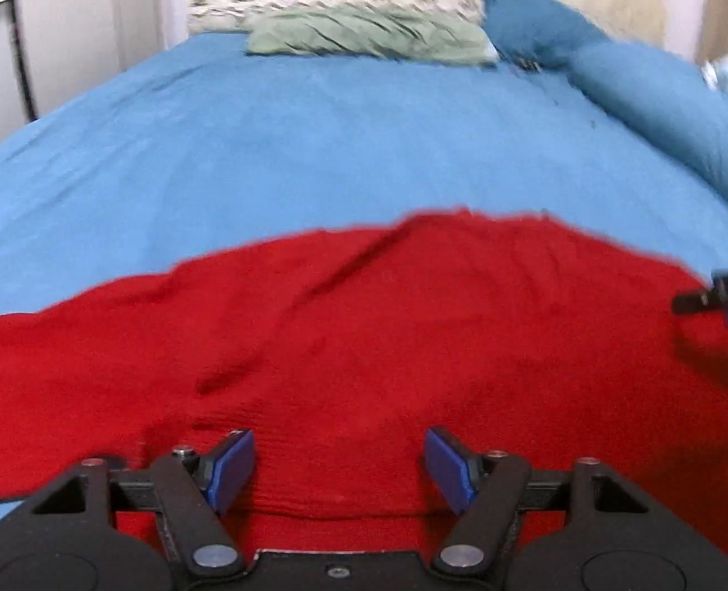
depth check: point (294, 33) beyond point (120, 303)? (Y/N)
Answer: Y.
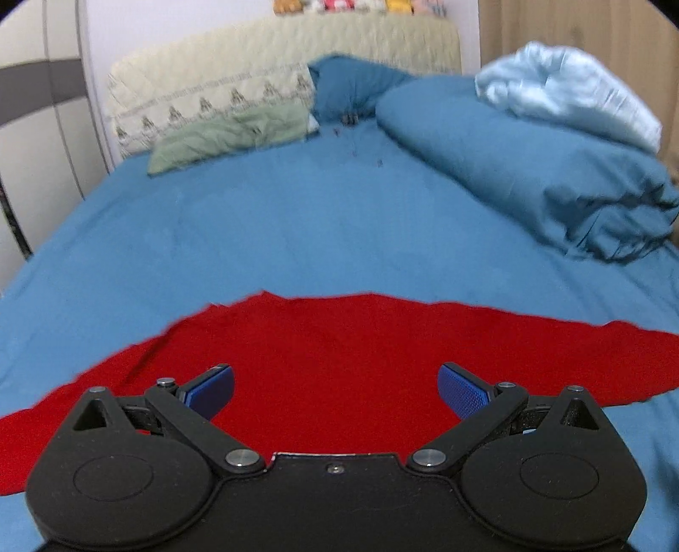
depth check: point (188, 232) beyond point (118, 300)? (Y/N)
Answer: Y.
